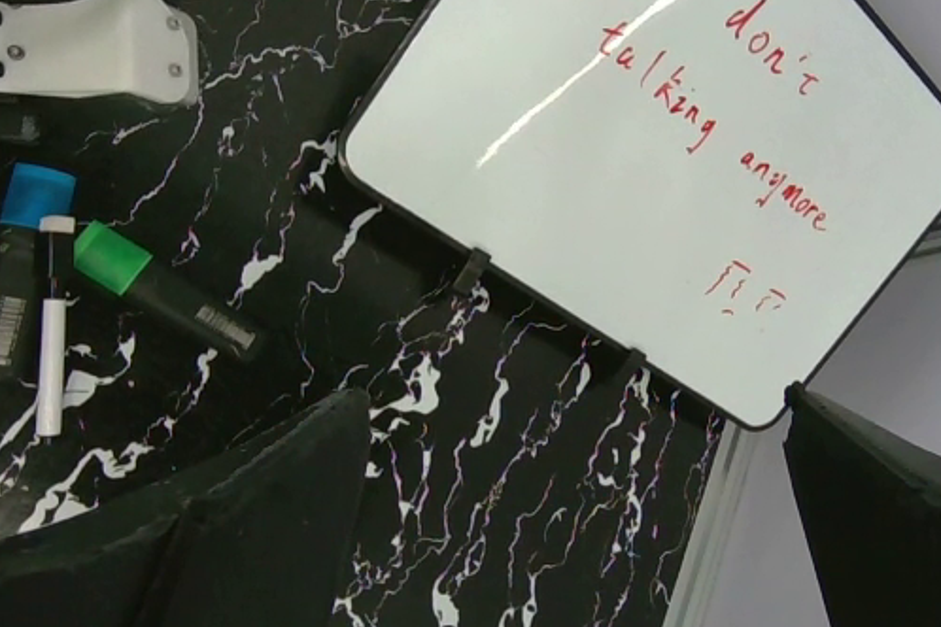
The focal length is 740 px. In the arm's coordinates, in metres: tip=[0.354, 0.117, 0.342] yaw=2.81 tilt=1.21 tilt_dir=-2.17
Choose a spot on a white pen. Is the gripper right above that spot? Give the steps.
White pen: at (57, 229)
Going straight down, the gripper lands at: (235, 466)
Gap right in the image ≈ -0.099 m
Gap up in the image ≈ 0.110 m
Image right, in the arm's axes = (cos(yaw), sin(yaw)) = (cos(2.81), sin(2.81)) = (-0.946, 0.326)
Image up, in the arm's axes = (-sin(yaw), cos(yaw)) = (-0.326, -0.946)
Move = gap right × image right + gap up × image up = -0.099 × (-0.946, 0.326) + 0.110 × (-0.326, -0.946) = (0.058, -0.136) m
Target = tip + move = (0.354, 0.117) + (0.058, -0.136) = (0.412, -0.019) m
Distance to move = √(0.058² + (-0.136)²) = 0.148 m
Lined up (within 0.02 m)? 0.148 ≥ 0.02, so no
